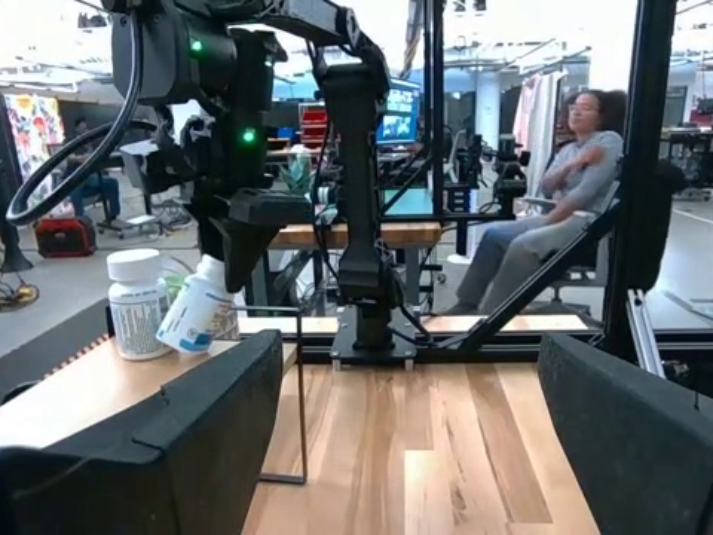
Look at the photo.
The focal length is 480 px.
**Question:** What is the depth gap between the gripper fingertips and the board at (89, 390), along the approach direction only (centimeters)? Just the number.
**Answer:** 23.7

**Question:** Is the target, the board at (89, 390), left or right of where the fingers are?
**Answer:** left

